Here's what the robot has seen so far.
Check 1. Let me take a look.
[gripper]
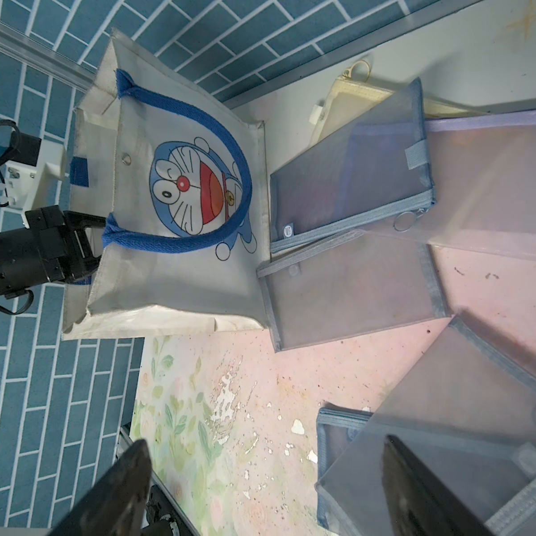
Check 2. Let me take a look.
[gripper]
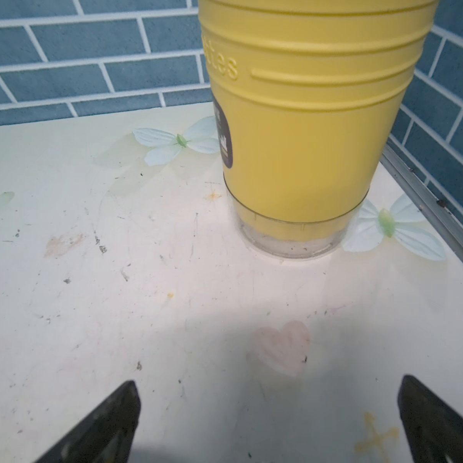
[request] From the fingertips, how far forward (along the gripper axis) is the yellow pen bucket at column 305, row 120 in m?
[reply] about 0.066 m
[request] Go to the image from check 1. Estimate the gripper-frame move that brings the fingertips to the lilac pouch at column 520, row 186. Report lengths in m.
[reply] right: 0.220 m, up: 0.038 m, forward: 0.198 m
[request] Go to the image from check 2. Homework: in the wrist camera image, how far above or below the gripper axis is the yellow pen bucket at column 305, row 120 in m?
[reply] up: 0.080 m
